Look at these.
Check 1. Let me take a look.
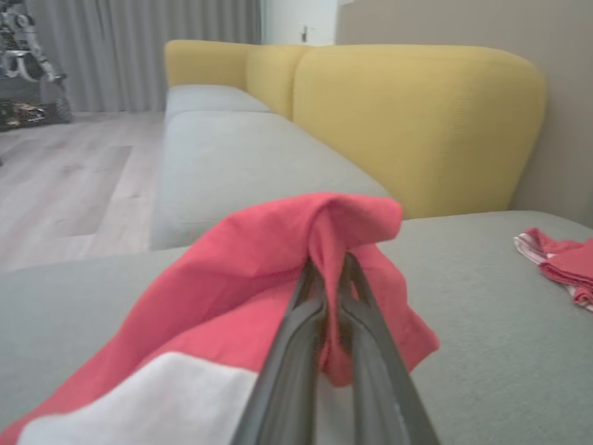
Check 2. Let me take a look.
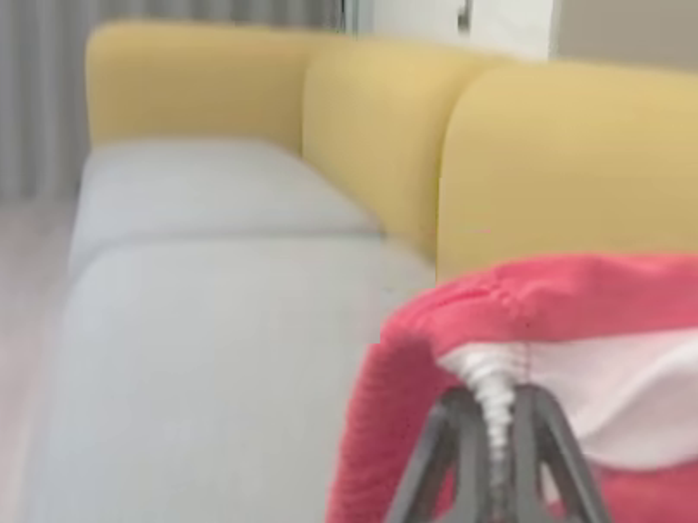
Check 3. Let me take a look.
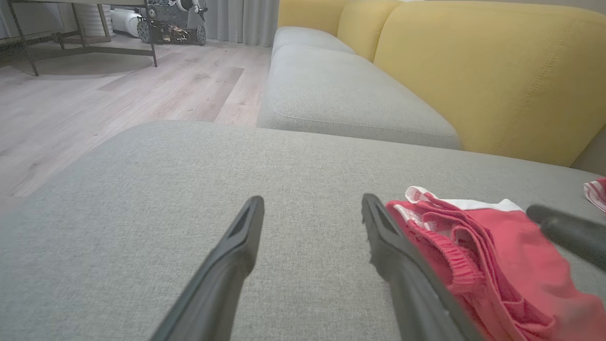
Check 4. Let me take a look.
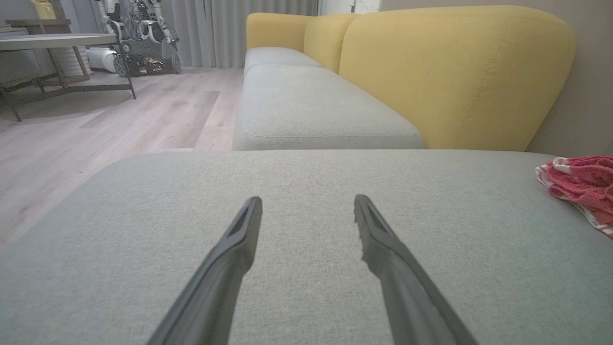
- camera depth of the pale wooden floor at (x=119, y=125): 141.2cm.
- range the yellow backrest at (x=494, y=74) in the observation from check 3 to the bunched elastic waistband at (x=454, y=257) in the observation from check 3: 70.7cm.
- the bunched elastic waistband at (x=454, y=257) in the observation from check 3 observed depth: 15.9cm.
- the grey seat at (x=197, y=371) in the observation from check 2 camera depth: 89.8cm.
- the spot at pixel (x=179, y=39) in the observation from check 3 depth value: 278.5cm.
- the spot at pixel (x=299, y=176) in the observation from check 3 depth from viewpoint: 31.7cm.
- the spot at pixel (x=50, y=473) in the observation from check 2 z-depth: 75.2cm.
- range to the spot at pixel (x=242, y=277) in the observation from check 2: 124.1cm.
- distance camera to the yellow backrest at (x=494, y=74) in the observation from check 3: 64.1cm.
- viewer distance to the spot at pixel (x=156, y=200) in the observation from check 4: 30.4cm.
